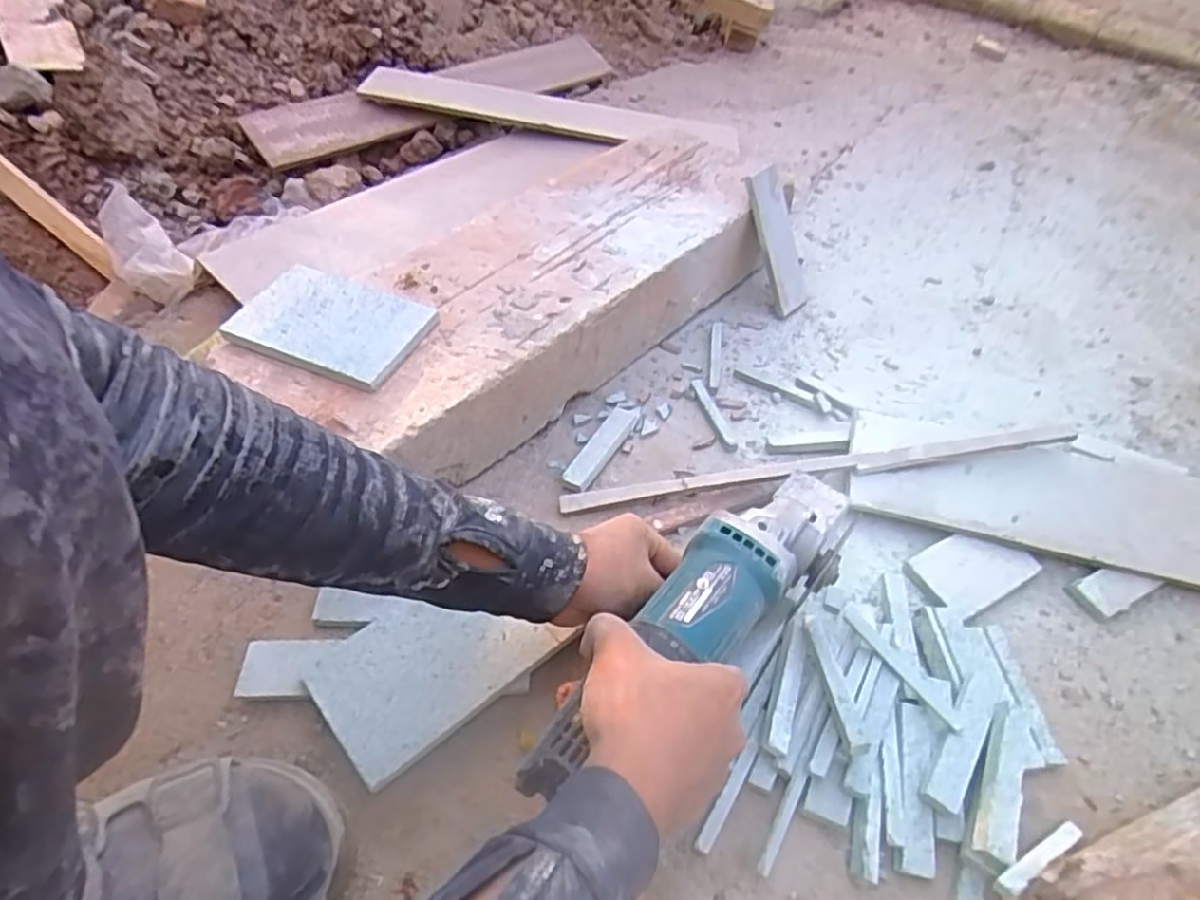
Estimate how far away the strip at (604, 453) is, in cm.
63.3
